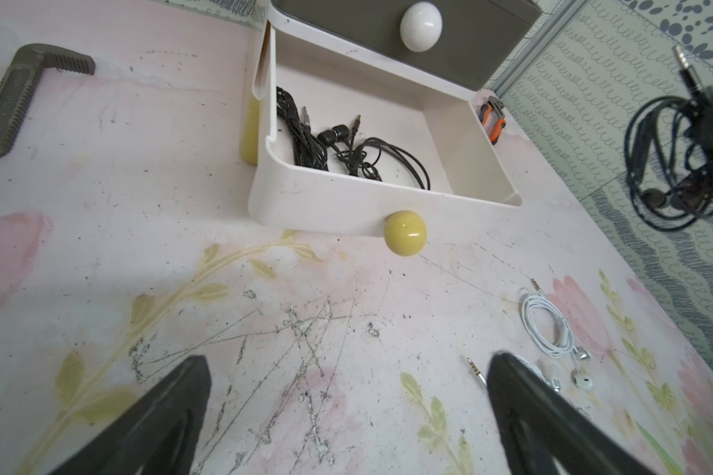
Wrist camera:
Input: Operator question: how far should I jog the arm left/right and up/down to center on the white drawer at <306, 198>?
Output: Left by 0.025m and up by 0.013m
Input: side-to-side offset of the round yellow-green ball knob at <405, 233> from fingertips
Output: Right by 0.036m
Input: 0.07m forward along the gripper axis — would that still leave it short of the round yellow-green ball knob at <405, 233>? Write 1 for yes and 0 for no.
Output: 1
Input: How far does the camera sit from the white drawer at <306, 198>?
Output: Roughly 0.172m
